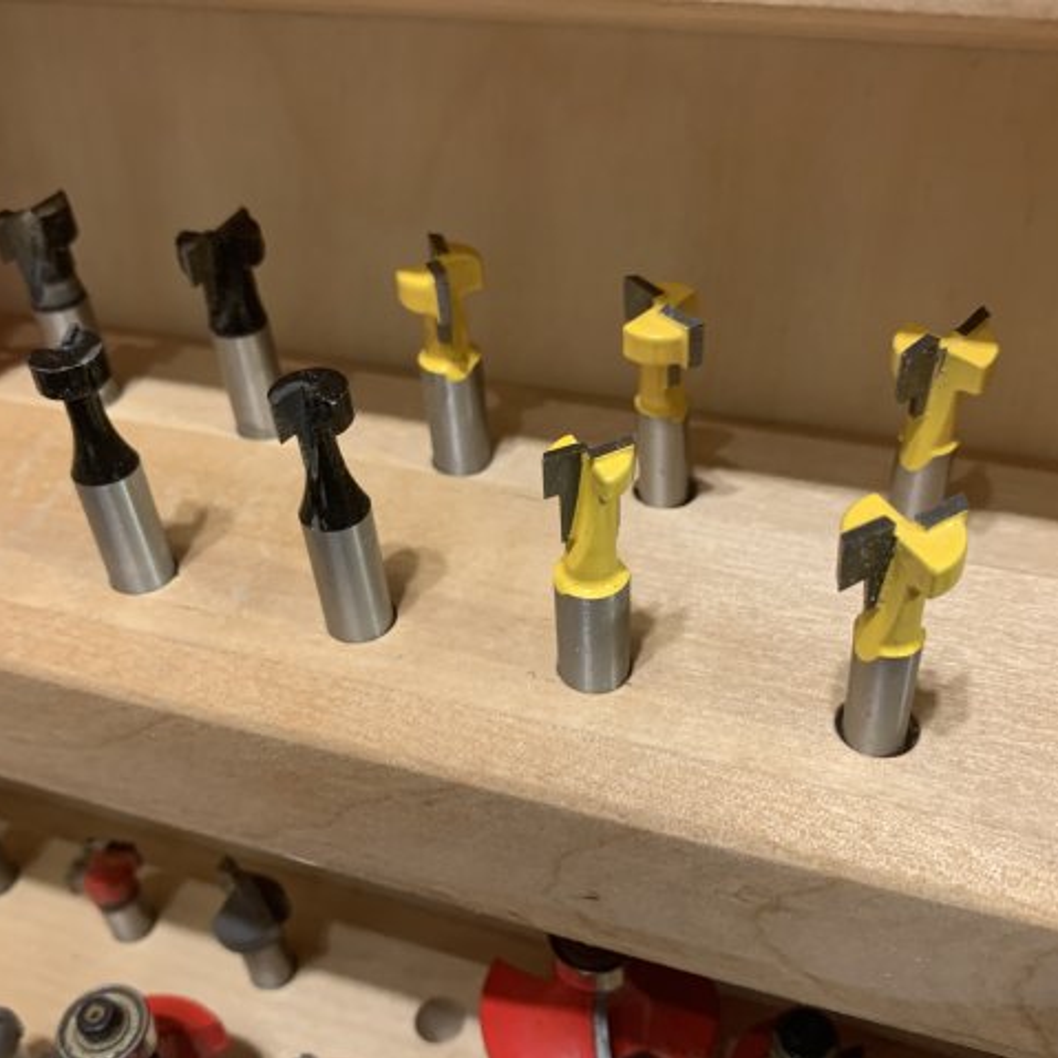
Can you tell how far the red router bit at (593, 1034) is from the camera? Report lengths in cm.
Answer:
38.7 centimeters
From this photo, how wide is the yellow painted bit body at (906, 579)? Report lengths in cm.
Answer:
2.0 centimeters
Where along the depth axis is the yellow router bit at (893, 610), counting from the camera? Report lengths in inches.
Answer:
10.6 inches
